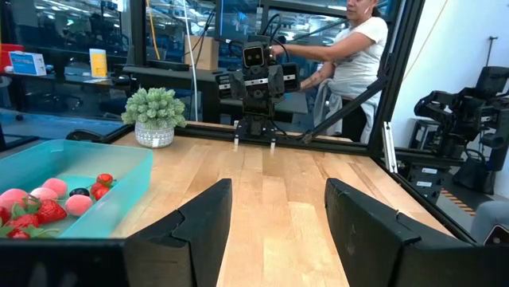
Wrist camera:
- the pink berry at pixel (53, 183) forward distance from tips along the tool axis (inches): 10.0
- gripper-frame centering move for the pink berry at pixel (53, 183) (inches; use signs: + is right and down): (-12.9, 5.3)
